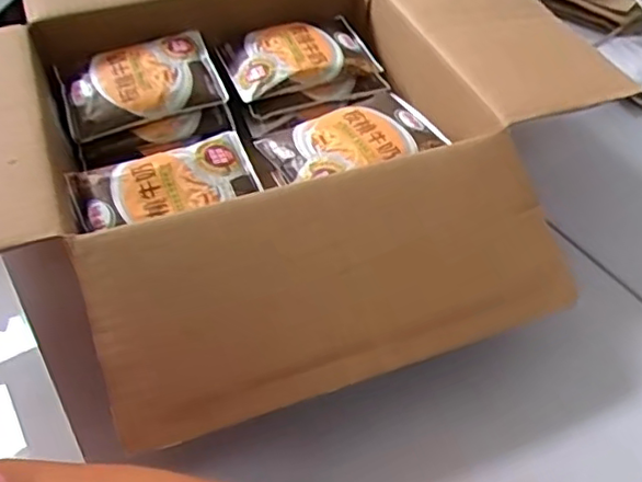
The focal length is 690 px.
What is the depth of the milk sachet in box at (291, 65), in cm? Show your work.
Endpoints: (226, 72), (361, 41)
Real size ≈ 12.8 cm
Size in pixels = √((361 - 226)² + (72 - 41)²) = 139 px
Distance from the camera = focal length × real size / size in pixels = 690 × 12.8 / 139 = 63.5 cm
